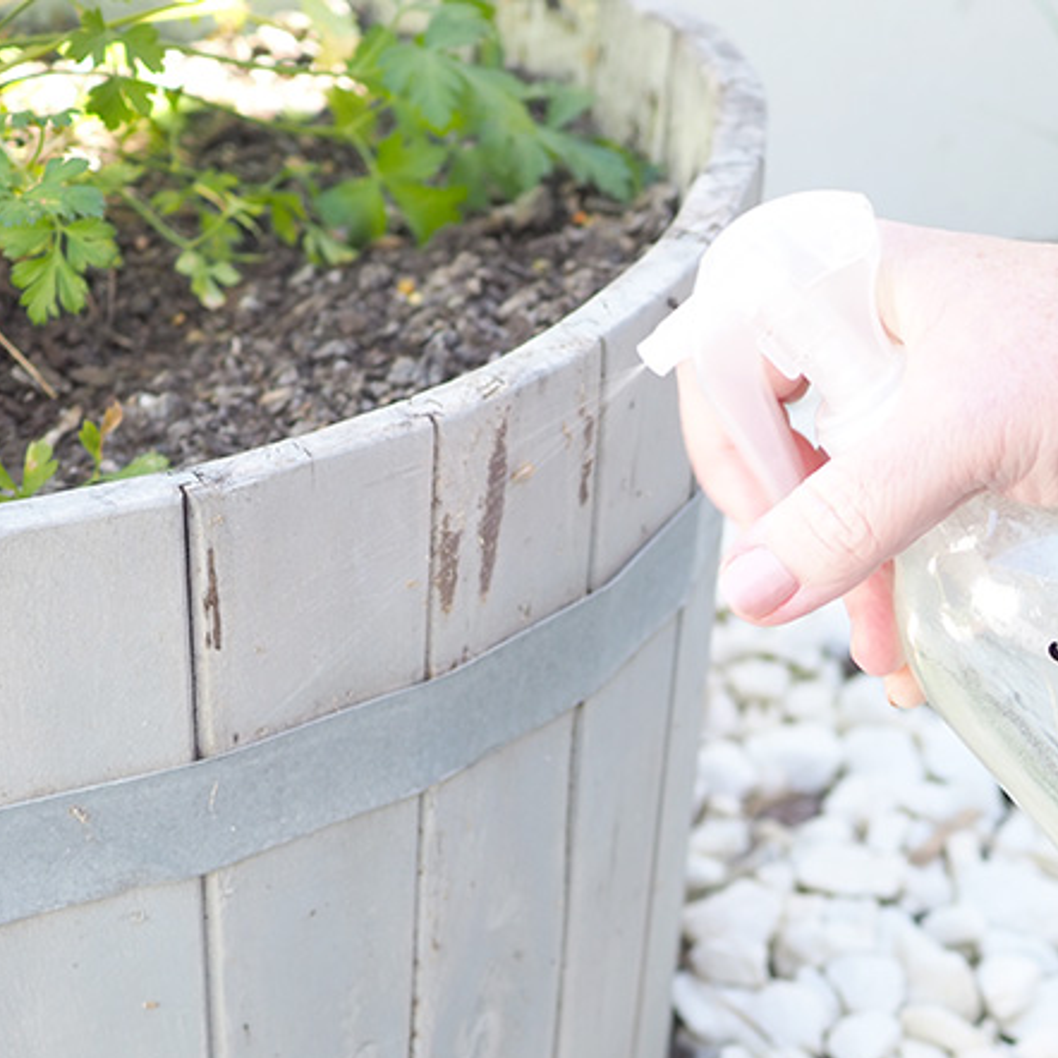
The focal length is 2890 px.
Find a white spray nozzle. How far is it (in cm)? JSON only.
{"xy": [786, 324], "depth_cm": 54.6}
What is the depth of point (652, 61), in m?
0.839
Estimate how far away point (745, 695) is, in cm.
111.7
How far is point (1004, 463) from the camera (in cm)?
55.4
